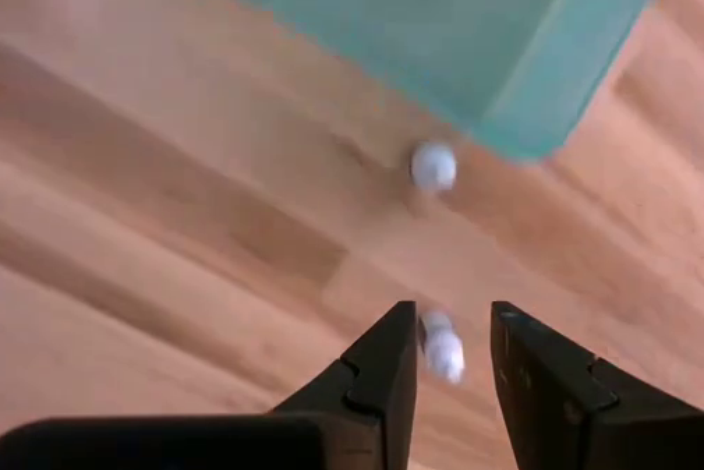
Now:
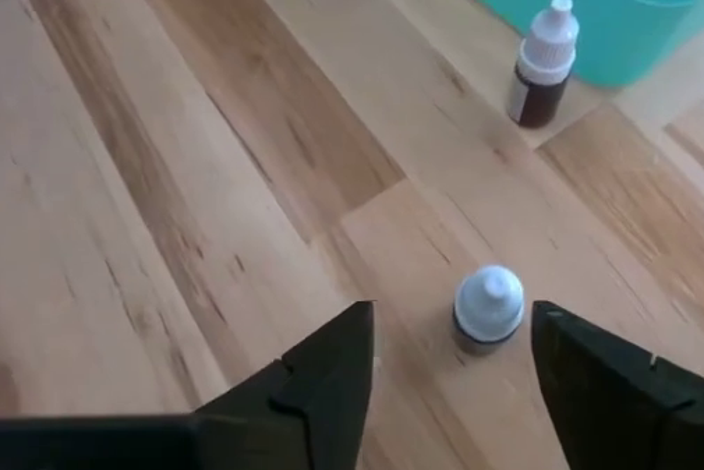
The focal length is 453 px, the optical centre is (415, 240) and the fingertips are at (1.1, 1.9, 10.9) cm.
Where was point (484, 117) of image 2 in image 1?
[392, 184]
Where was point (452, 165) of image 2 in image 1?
[380, 231]
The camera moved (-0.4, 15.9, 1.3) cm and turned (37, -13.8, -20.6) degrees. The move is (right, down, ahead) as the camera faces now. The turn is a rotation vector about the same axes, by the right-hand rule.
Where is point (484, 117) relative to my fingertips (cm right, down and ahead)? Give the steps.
Match in image 1: (392, 184)
Lens distortion: small
Without the rotation = (392, 184) rotated by (-37, 13.8, 20.6) degrees = (473, 514)
Shift in y = 514 − 117 = 397 px
Pixels from centre = 514 − 240 = 274 px
Depth = (focal length × move down − pixels from centre × move ahead) ÷ shift = (453 × 15.9 − 274 × 1.3) ÷ 397 = (7202.7 − 356.2) ÷ 397 = 6846.5 ÷ 397 = 17.2 cm
Right of the camera = (x − centre x) × depth ÷ focal length = (484 − 415) × 17.2 ÷ 453 = 2.6 cm
Down from the camera = (y − centre y) × depth ÷ focal length = (117 − 240) × 17.2 ÷ 453 = -4.7 cm
From the fingertips = (right, down, depth) − fingertips = (2.6, -4.7, 17.2) − (1.1, 1.9, 10.9) = (1.5, -6.6, 6.3) cm
Is that point where the fingertips would close? no
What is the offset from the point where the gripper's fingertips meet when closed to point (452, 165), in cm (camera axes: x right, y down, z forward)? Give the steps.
Match in image 1: (380, 231)
Lens distortion: small
Without the rotation = (380, 231) rotated by (-37, 13.8, 20.6) degrees = (440, 570)
Shift in y = 570 − 165 = 405 px
Pixels from centre = 570 − 240 = 330 px
Depth = (focal length × move down − pixels from centre × move ahead) ÷ shift = (453 × 15.9 − 330 × 1.3) ÷ 405 = (7202.7 − 429) ÷ 405 = 6773.7 ÷ 405 = 16.7 cm
Right of the camera = (x − centre x) × depth ÷ focal length = (452 − 415) × 16.7 ÷ 453 = 1.4 cm
Down from the camera = (y − centre y) × depth ÷ focal length = (165 − 240) × 16.7 ÷ 453 = -2.8 cm
From the fingertips = (right, down, depth) − fingertips = (1.4, -2.8, 16.7) − (1.1, 1.9, 10.9) = (0.3, -4.7, 5.8) cm
Is that point where the fingertips would close? no
